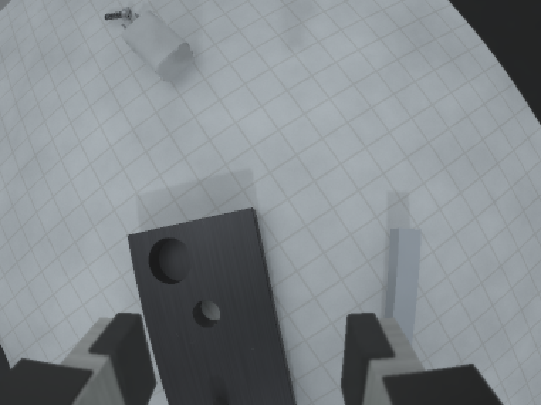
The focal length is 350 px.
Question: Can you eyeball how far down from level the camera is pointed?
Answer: 83°

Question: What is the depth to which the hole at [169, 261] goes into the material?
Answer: 1.8 cm

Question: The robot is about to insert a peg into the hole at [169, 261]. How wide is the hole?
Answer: 2.8 cm

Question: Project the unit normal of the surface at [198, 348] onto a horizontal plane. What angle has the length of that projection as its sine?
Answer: 0°

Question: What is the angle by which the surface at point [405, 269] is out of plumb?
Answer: 89°

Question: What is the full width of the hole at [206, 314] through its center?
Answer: 1.7 cm

